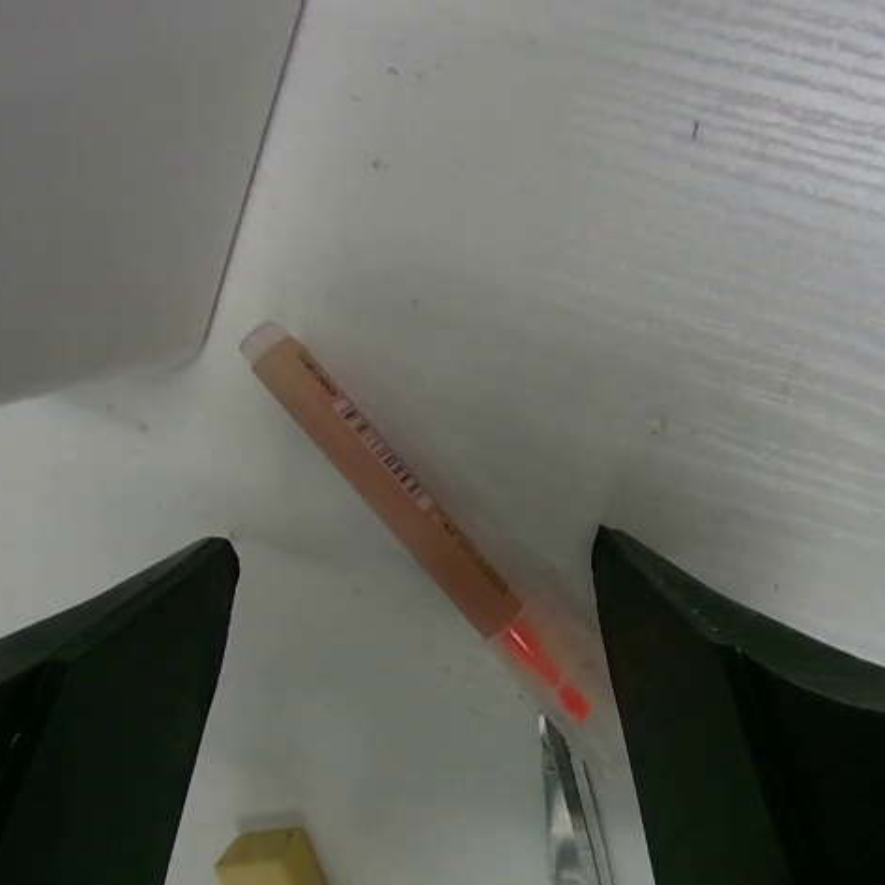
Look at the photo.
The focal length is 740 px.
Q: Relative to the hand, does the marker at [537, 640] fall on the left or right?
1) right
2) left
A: 1)
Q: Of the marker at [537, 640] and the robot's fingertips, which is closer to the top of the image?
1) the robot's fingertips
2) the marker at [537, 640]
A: 1)
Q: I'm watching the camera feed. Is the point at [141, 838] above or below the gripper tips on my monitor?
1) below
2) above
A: 1)
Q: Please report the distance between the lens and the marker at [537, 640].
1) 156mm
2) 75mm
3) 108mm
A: 1)
